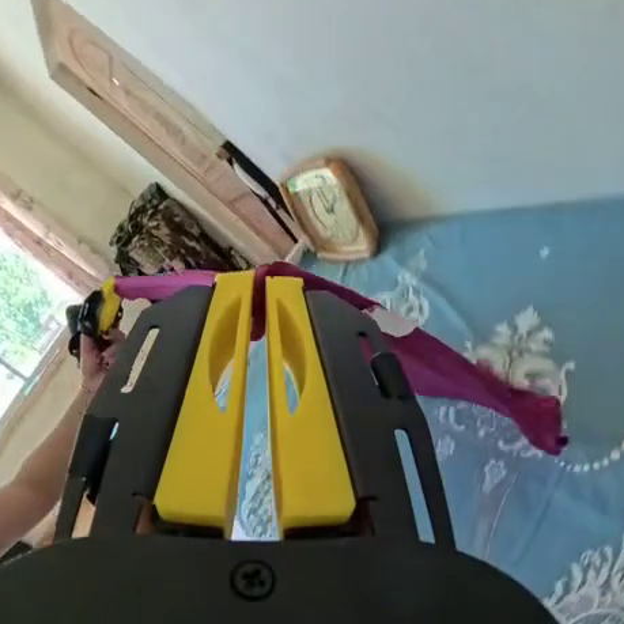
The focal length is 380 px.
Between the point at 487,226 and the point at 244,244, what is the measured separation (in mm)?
1907

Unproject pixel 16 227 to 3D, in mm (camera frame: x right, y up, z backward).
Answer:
(-2732, 778, -2806)

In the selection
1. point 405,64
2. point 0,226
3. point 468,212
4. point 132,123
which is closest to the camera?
point 405,64

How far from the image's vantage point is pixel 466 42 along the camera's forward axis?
62.3cm

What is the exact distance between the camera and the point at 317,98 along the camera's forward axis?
100.1 cm

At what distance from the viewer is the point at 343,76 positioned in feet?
2.88

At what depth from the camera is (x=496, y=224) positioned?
0.94 m

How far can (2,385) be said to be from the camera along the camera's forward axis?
9.745 ft

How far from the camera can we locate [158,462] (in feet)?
0.21

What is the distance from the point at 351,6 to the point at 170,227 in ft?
7.22

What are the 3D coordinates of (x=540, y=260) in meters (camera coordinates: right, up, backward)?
(0.508, 0.106, -0.773)

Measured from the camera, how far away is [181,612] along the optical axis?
0.04 metres

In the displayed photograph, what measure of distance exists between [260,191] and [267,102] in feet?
1.83

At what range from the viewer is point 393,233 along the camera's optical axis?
4.180 ft

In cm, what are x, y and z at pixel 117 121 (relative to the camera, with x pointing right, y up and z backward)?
(-130.1, 131.6, -218.8)

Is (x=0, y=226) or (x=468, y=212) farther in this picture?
(x=0, y=226)

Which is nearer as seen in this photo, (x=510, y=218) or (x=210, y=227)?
(x=510, y=218)

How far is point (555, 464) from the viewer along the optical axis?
519 millimetres

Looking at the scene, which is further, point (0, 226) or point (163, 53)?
point (0, 226)

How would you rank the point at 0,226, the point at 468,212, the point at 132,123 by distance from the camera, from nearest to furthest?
the point at 468,212, the point at 132,123, the point at 0,226

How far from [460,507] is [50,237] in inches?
144.75

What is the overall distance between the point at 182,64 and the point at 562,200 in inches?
51.38

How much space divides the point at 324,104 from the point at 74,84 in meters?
2.18
